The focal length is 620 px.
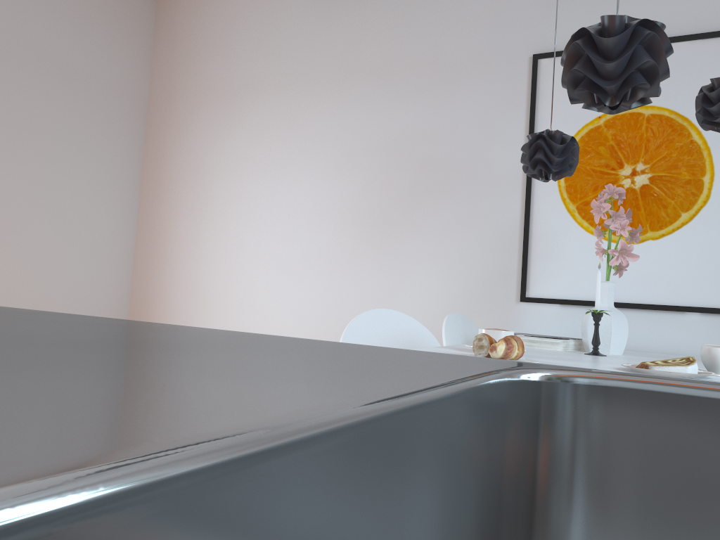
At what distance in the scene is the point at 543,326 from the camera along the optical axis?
8.35ft

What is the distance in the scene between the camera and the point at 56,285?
10.6 ft

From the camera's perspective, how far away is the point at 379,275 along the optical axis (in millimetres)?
2918

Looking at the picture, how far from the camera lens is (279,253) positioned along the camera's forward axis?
10.5ft

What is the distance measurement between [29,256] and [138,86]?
1216 millimetres

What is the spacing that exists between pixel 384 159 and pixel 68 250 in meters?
1.74

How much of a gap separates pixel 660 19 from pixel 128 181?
281 centimetres

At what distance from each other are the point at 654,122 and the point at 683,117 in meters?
0.10

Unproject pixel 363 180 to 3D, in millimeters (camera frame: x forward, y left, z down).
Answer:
(3001, -109, -398)

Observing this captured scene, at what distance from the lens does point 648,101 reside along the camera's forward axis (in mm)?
1860

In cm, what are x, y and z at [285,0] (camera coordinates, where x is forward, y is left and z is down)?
(332, 30, -140)

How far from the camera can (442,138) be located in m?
2.83

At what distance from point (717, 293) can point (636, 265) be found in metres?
0.28

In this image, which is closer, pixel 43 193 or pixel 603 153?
pixel 603 153

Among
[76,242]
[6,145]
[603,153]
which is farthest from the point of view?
[76,242]

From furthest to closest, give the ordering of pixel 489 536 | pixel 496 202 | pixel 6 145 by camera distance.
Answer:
pixel 6 145, pixel 496 202, pixel 489 536

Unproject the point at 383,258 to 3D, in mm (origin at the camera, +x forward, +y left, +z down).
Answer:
(2915, -198, -22)

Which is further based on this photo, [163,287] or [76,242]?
[163,287]

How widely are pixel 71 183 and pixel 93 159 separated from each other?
0.20 m

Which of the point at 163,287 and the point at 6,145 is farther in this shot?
the point at 163,287

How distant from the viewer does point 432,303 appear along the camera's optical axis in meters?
2.78

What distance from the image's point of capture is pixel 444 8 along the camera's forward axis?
9.44 ft

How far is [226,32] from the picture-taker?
11.5 feet
